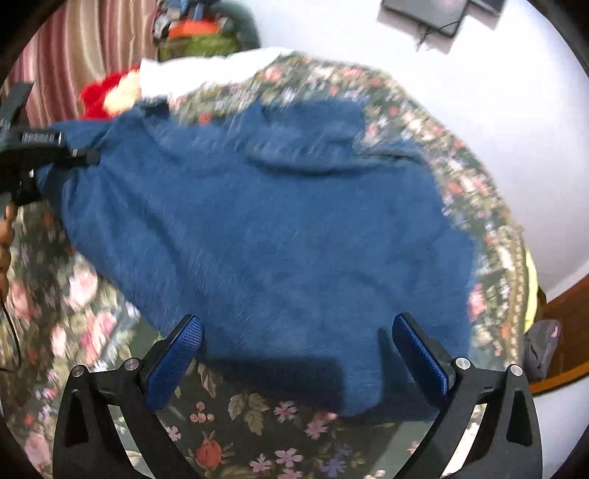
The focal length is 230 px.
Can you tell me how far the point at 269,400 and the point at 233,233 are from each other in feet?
0.409

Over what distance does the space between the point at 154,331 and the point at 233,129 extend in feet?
0.774

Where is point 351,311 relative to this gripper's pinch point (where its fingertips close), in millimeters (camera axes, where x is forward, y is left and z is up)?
(10, -34, -4)

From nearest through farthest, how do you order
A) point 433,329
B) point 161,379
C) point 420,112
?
point 161,379 → point 433,329 → point 420,112

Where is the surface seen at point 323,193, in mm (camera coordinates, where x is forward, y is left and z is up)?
(193, -23, 48)

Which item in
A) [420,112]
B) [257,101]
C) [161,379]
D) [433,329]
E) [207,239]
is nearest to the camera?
[161,379]

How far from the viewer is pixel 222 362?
0.400 feet

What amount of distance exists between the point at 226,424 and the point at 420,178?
24.8cm

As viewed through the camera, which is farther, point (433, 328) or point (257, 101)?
point (257, 101)

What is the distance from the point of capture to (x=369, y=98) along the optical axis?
0.405 metres

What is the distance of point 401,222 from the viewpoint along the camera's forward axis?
6.59 inches

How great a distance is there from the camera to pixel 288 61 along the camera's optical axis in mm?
464

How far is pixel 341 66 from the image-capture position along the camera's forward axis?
46.1cm

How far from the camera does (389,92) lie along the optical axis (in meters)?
0.424

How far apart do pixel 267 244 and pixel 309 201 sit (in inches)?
2.12

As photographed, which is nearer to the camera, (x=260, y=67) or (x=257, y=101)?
(x=257, y=101)

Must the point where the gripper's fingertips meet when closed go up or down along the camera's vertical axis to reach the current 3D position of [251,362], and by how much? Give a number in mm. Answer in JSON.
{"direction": "down", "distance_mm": 31}

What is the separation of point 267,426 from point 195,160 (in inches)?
9.62

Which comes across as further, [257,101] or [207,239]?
[257,101]

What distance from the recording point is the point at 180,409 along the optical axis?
104 mm

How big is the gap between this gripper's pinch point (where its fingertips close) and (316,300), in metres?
0.018

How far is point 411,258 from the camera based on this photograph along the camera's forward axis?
0.157m

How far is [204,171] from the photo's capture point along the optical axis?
205mm

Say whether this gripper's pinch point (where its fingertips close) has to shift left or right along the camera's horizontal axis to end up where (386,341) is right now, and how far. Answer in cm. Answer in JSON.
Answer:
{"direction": "right", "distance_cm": 5.6}

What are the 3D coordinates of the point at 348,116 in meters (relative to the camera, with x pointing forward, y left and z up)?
(0.214, -0.056, 0.145)

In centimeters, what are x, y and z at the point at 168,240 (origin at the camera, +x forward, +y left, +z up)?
(16.3, 10.4, 0.7)

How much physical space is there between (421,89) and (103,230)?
1.244 metres
